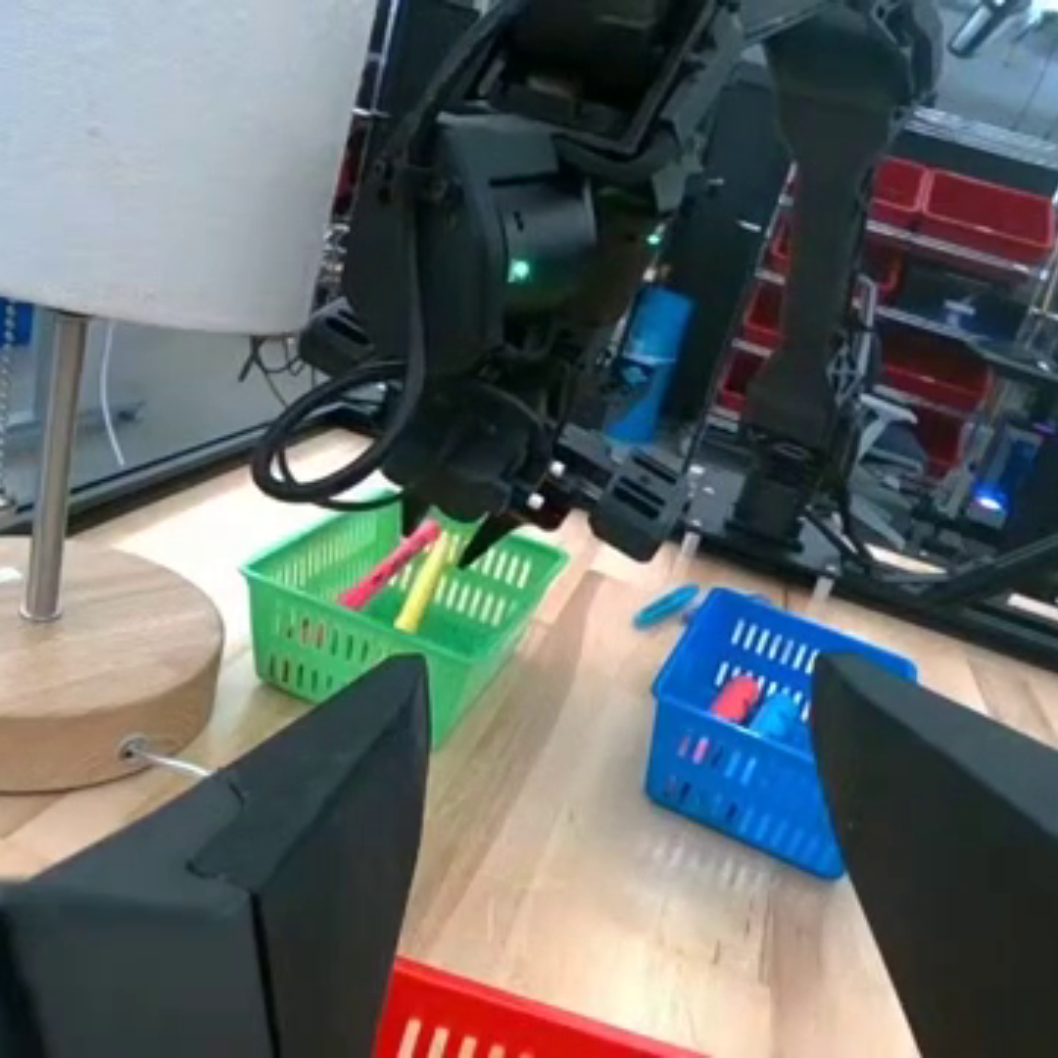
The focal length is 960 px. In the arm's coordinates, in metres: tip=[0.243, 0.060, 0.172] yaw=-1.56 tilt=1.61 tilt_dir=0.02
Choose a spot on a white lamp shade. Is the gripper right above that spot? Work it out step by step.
White lamp shade: pixel (69, 151)
Spot straight below the gripper: below the image
Offset right in the image ≈ -0.156 m
Offset up in the image ≈ 0.183 m
Image right, in the arm's axes = (cos(yaw), sin(yaw)) = (cos(-1.56), sin(-1.56)) = (0.011, -1.000)
Image up, in the arm's axes = (-sin(yaw), cos(yaw)) = (1.000, 0.011)
Move = offset right × image right + offset up × image up = -0.156 × (0.011, -1.000) + 0.183 × (1.000, 0.011) = (0.181, 0.158) m
Target = tip + move = (0.243, 0.060) + (0.181, 0.158) = (0.424, 0.218) m
Length of the move = √(0.181² + 0.158²) = 0.240 m
Lined up (within 0.02 m)? 0.240 ≥ 0.02, so no
